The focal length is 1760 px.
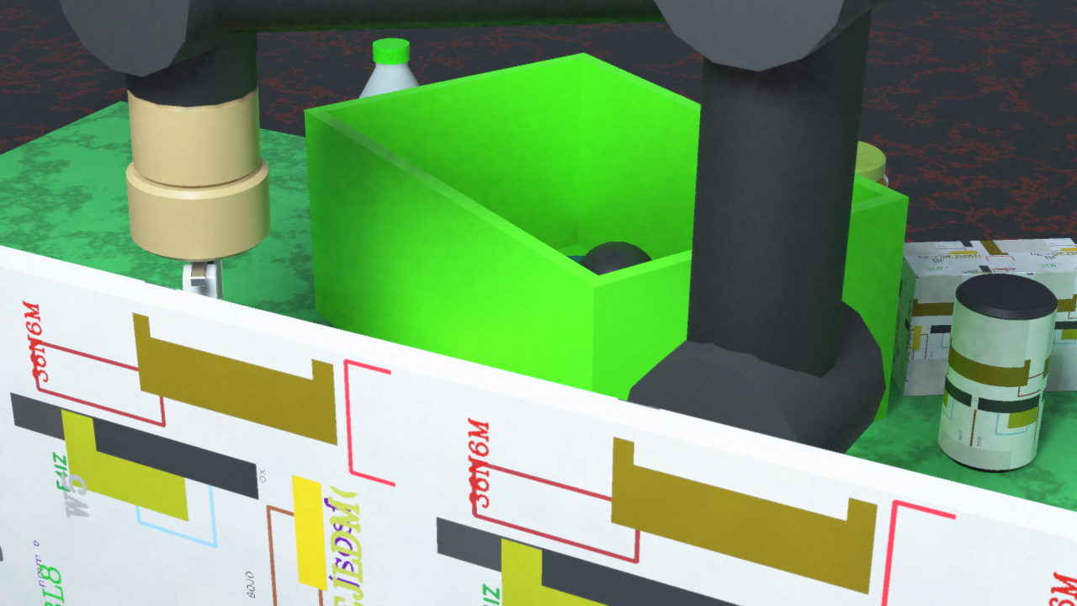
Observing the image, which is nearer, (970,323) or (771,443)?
(771,443)

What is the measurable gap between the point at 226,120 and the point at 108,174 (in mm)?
714

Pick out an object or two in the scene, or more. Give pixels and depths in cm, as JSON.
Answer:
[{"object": "can", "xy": [996, 372], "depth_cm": 115.6}]

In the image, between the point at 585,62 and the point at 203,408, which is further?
the point at 585,62

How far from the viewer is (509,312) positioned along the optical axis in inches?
45.30

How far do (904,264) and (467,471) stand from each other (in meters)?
0.56

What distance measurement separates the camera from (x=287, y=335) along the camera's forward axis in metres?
0.83

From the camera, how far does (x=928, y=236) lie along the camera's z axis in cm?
312.0

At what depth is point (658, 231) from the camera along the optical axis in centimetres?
142.3

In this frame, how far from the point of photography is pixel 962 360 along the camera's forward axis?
3.839 ft

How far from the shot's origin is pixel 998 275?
1.19 meters

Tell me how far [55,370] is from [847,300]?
53.8 cm

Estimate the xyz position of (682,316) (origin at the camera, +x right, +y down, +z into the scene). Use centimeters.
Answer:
(9.1, 0.8, 110.8)

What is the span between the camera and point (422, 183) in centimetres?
120.9

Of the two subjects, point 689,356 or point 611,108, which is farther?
point 611,108

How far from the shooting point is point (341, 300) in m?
1.37

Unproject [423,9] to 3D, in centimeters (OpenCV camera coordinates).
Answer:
(-5.7, -14.7, 88.2)

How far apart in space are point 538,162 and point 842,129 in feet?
2.23
